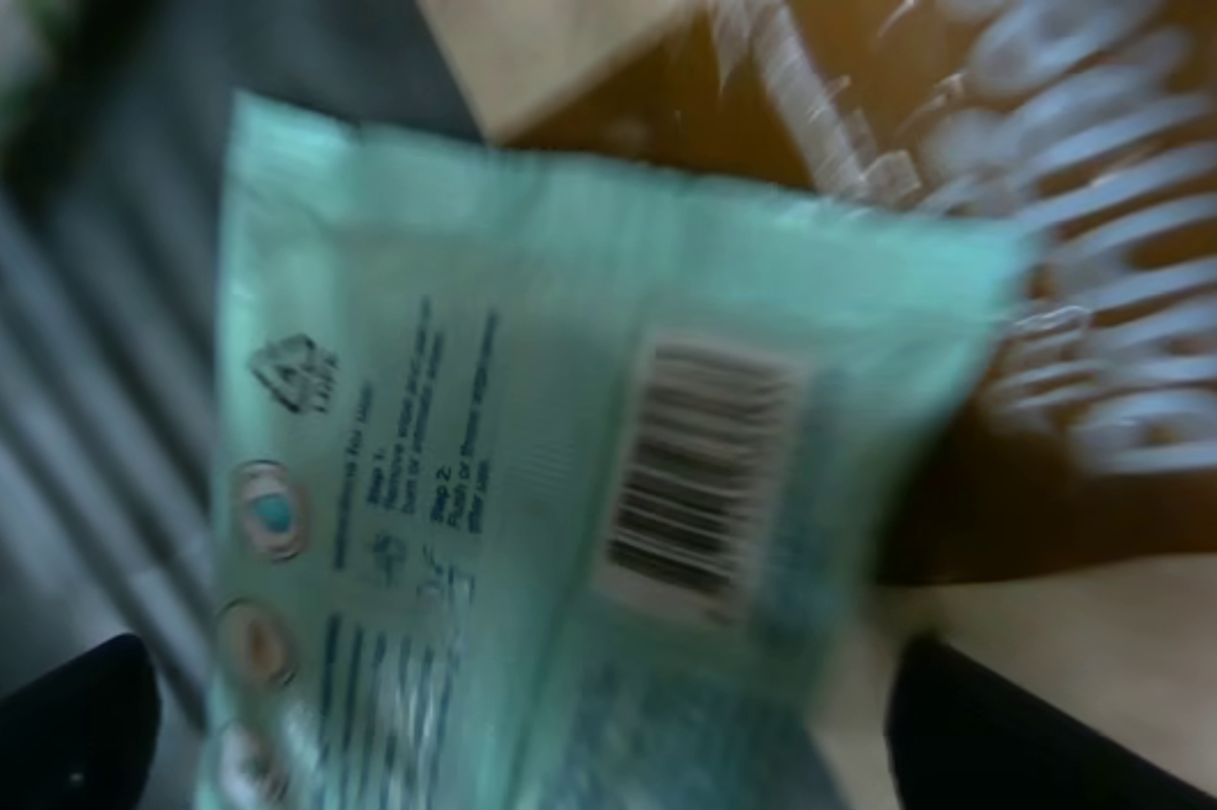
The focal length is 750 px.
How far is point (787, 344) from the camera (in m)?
0.079
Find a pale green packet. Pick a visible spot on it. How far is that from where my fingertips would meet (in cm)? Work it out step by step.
Where the fingertips would meet: pixel (504, 681), depth: about 9.5 cm
Pale green packet: pixel (596, 371), depth: about 8.4 cm
Ahead = object depth - fingertip depth = 8.4 - 9.5 = -1.1 cm
Right of the fingertips: about 1.1 cm
Down from the fingertips: about -3.9 cm
Distance = sqrt(ahead^2 + right^2 + down^2) = sqrt((-1.1)^2 + 1.1^2 + (-3.9)^2) = 4.2 cm
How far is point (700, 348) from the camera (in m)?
0.081
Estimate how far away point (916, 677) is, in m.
0.083
